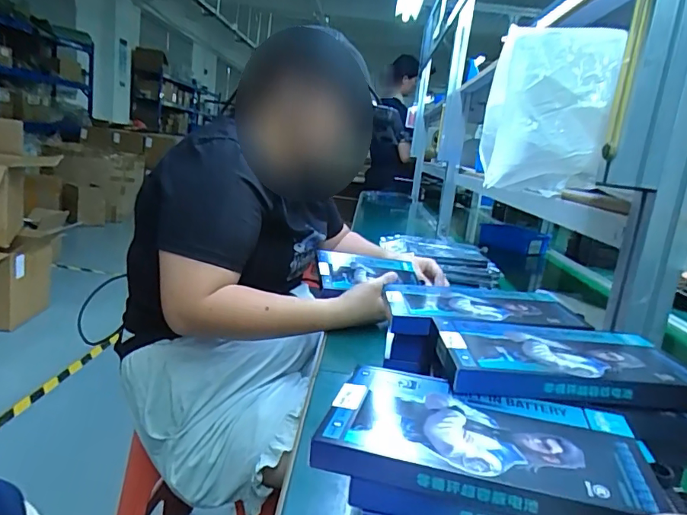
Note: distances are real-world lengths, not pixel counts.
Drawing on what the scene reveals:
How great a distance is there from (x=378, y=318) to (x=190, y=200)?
0.314 m

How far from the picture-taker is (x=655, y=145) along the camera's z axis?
44.4cm

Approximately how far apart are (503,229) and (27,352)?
1916mm

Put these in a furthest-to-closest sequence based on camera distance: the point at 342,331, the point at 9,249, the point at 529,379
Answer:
the point at 9,249
the point at 342,331
the point at 529,379

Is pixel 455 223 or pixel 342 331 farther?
pixel 455 223

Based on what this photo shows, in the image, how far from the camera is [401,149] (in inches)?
108.50

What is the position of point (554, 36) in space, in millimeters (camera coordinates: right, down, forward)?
(207, -217, 479)

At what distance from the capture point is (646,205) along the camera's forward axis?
1.540 feet

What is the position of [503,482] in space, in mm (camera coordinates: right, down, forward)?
(74, 104, 226)

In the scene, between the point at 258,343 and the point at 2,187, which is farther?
the point at 2,187

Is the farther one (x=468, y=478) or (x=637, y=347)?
(x=637, y=347)

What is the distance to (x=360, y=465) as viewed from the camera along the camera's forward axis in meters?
0.244

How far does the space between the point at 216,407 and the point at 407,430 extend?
0.537m

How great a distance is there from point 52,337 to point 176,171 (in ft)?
5.797

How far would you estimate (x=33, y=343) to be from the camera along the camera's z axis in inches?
79.86

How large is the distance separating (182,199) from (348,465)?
1.714ft

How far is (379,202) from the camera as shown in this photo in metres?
2.648

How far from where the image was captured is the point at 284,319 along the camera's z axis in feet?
2.222

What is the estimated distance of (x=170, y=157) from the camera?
2.326ft

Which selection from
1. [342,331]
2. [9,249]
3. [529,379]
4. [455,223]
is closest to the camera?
[529,379]

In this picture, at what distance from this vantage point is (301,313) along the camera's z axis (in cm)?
68.1

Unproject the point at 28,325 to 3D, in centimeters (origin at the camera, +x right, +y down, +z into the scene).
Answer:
(-133.4, 28.9, 206.9)

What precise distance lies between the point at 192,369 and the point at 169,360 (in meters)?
0.038
